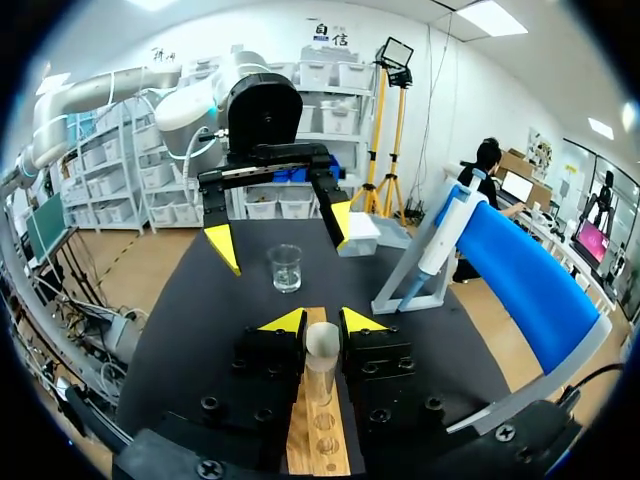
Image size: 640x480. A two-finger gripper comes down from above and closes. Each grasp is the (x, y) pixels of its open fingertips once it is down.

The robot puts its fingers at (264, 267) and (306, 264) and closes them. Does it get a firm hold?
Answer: Yes

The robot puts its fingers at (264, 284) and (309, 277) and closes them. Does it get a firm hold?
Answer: No

